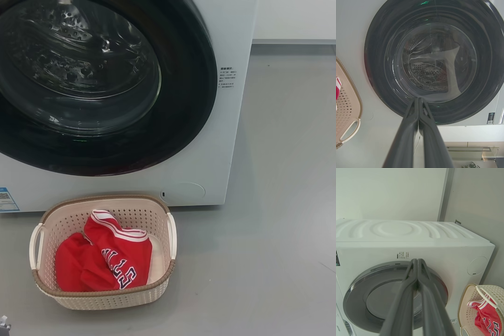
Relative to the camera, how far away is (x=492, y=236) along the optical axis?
57.3cm

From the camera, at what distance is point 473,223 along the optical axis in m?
0.729

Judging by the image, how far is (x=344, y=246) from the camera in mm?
388

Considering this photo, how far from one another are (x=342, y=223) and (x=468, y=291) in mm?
738

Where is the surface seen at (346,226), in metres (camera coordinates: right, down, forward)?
(-0.380, -0.130, 0.585)

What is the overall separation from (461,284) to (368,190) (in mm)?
876

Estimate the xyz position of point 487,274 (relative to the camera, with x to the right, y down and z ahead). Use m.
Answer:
(0.332, 0.110, 0.575)

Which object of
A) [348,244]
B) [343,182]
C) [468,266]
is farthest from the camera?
[343,182]

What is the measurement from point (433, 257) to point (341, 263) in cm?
34.7

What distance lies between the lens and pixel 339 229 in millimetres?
538

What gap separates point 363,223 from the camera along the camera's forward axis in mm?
660

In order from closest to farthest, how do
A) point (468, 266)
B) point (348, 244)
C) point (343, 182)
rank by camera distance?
point (348, 244) → point (468, 266) → point (343, 182)

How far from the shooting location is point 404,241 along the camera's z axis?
48.0cm

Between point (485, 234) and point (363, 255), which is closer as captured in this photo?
point (363, 255)

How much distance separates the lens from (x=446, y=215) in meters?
1.079

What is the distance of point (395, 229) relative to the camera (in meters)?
0.603

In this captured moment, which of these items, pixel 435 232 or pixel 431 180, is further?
pixel 431 180

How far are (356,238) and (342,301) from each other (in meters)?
0.282

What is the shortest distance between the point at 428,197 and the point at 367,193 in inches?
17.88

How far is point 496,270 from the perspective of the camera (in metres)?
0.527

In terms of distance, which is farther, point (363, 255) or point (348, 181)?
point (348, 181)

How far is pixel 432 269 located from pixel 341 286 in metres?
0.375

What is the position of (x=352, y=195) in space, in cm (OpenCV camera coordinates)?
(-48.5, -40.6, 83.1)
